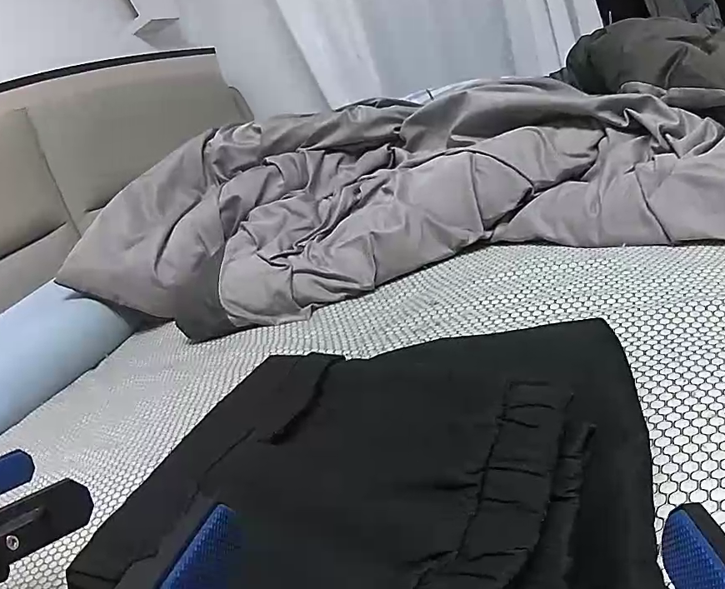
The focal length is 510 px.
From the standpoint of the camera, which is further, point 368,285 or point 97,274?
point 97,274

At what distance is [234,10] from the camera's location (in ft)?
7.278

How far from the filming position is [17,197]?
4.774 feet

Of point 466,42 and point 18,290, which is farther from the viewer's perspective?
point 466,42

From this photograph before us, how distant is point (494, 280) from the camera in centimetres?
66.3

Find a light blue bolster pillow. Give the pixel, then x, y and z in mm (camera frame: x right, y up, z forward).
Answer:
(18,365), at (-694, -112, 856)

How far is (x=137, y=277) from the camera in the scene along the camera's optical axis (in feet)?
3.417

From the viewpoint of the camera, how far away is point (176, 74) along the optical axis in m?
2.208

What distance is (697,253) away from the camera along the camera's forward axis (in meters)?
0.536

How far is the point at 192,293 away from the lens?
903 mm

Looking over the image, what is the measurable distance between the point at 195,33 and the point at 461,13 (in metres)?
1.366

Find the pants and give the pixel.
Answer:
[412,541]

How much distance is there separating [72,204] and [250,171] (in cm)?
97.6

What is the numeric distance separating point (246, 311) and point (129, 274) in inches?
15.18

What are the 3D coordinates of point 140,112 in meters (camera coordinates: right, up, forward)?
(-0.974, 0.797, 1.991)

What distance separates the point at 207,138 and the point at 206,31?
61.45 inches

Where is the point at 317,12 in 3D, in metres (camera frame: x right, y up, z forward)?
(-0.251, 1.299, 2.116)

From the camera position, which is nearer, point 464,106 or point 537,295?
point 537,295

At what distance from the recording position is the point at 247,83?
8.113ft
